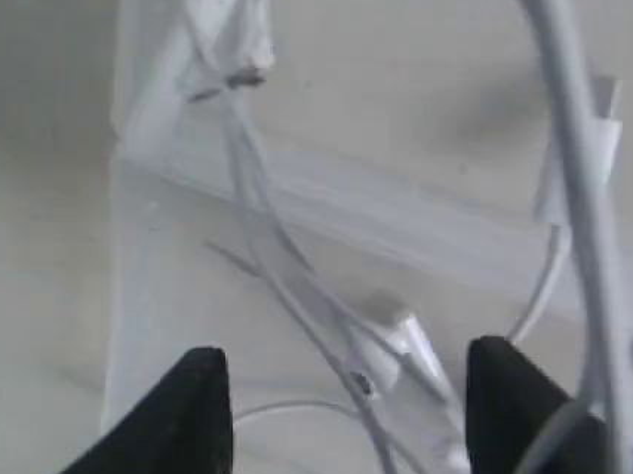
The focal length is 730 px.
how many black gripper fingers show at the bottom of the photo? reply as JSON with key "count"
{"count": 2}
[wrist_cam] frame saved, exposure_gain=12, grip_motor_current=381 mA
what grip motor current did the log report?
381 mA
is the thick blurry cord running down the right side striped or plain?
It looks plain, with no stripes visible.
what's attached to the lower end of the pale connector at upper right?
a thin cord
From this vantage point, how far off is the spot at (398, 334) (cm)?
16.5 cm
